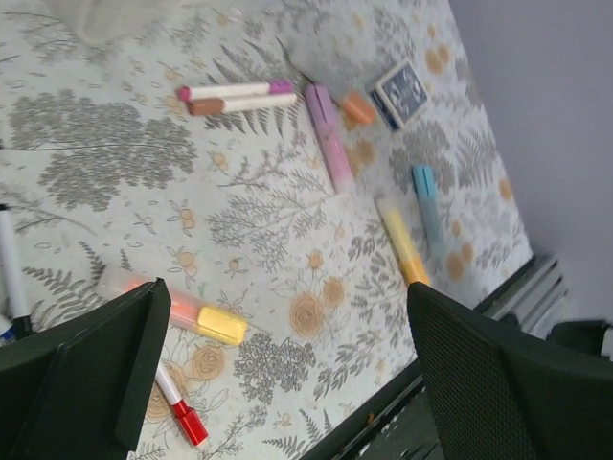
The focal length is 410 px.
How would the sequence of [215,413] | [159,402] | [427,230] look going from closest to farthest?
[159,402]
[215,413]
[427,230]

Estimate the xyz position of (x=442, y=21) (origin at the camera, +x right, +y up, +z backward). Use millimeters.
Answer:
(215, 331, -661)

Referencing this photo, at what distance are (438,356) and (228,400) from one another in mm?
250

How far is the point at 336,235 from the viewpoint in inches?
16.97

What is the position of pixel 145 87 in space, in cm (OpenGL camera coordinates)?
(-13.1, 11.5, -32.9)

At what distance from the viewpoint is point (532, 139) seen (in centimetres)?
73.0

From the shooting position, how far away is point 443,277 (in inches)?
21.08

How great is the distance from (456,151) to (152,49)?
0.45 m

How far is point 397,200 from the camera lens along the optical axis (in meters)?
0.50

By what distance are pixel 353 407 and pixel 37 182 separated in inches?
13.18

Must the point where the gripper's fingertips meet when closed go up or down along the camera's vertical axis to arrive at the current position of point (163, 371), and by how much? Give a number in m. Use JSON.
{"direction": "down", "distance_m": 0.080}

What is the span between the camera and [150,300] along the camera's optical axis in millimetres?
127

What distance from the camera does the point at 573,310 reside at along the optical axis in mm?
775

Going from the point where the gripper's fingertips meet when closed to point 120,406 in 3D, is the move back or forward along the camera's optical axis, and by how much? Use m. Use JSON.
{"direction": "back", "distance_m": 0.045}

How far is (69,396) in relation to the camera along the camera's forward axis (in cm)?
8.0

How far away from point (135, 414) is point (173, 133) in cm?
26.6

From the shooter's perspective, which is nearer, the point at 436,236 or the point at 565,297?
the point at 436,236

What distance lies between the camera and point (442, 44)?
0.65 metres

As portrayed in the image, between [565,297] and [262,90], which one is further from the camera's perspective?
[565,297]

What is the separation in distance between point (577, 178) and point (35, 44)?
772 millimetres

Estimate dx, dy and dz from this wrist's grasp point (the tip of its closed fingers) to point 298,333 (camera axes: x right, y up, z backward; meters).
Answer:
(0.000, -0.074, -0.229)

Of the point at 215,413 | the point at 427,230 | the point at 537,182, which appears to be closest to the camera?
the point at 215,413

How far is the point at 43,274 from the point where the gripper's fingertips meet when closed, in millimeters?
198

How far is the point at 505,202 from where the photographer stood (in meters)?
0.68

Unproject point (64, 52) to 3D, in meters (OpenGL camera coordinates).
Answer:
(-0.177, 0.130, -0.294)

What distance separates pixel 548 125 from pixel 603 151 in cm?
9.3
